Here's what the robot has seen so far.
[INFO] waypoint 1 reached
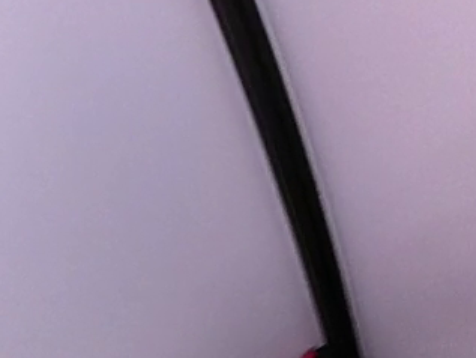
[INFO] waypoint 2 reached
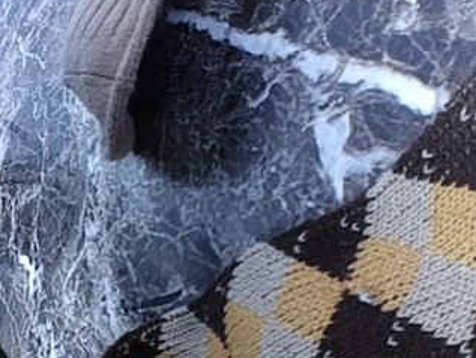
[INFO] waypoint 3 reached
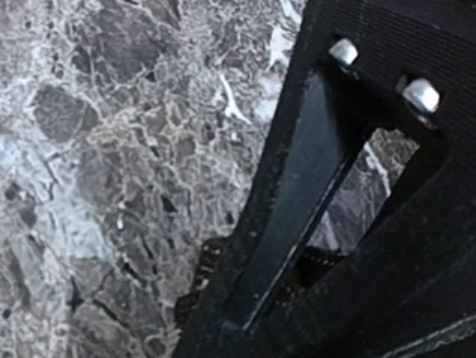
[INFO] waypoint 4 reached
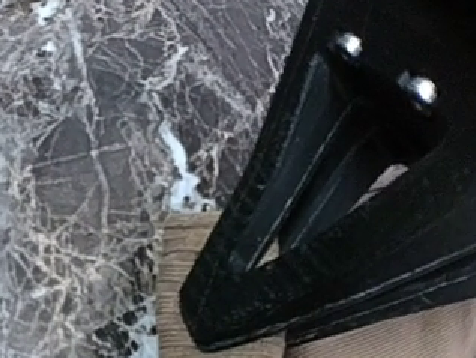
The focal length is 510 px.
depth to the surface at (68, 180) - 12.5 cm
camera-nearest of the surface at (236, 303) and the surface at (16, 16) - the surface at (236, 303)
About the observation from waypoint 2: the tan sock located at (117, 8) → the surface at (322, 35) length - 5.5 cm
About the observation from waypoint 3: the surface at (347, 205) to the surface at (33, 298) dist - 9.8 cm
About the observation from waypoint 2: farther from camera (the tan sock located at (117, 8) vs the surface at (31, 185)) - the surface at (31, 185)
